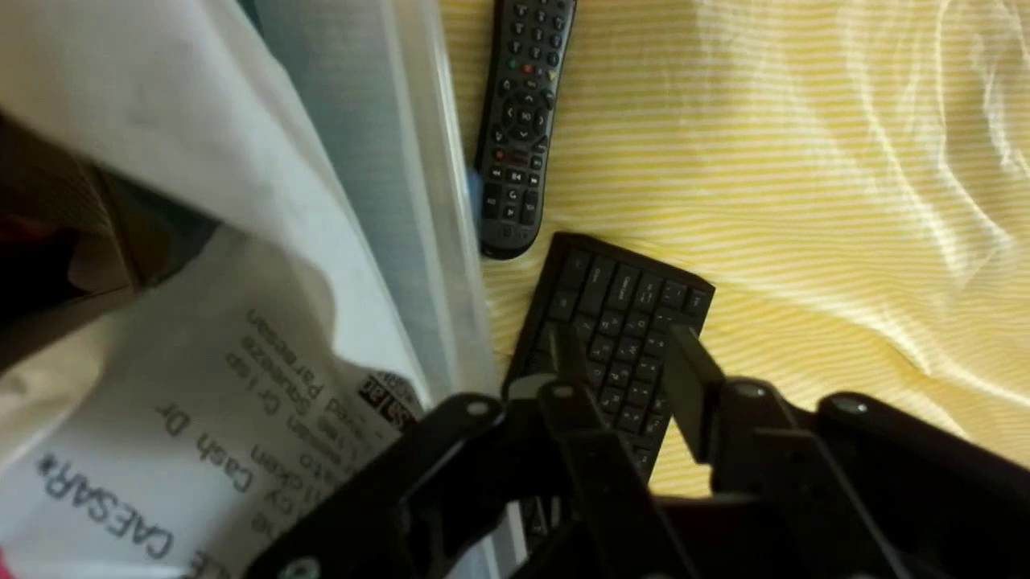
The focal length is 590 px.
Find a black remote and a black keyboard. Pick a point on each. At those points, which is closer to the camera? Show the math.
Black remote: pixel (520, 133), depth ≈ 35.4 cm
Black keyboard: pixel (613, 292), depth ≈ 41.0 cm
Compare the depths: 35.4 < 41.0
Closer to the camera: black remote
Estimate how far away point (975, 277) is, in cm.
53.4
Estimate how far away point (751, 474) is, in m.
0.104
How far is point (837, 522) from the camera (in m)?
0.080
